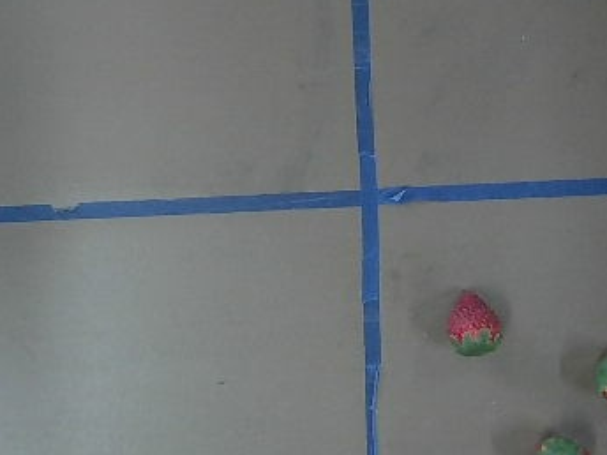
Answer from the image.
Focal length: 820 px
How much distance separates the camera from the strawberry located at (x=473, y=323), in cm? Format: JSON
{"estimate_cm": 46.6}
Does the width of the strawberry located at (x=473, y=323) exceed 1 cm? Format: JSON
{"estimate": true}
